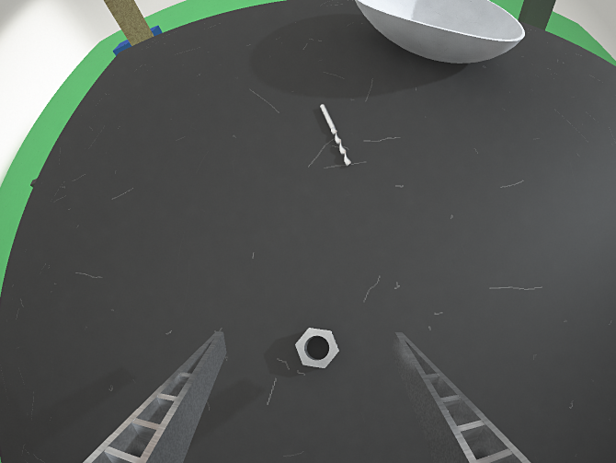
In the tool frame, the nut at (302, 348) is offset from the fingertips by 0.3 centimeters to the left, 1.9 centimeters down and 2.5 centimeters forward.
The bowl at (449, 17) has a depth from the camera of 22.1 centimeters.
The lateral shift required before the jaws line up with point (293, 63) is 1.6 centimeters to the left.
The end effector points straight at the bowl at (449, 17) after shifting 17.4 centimeters to the right and 28.7 centimeters up.
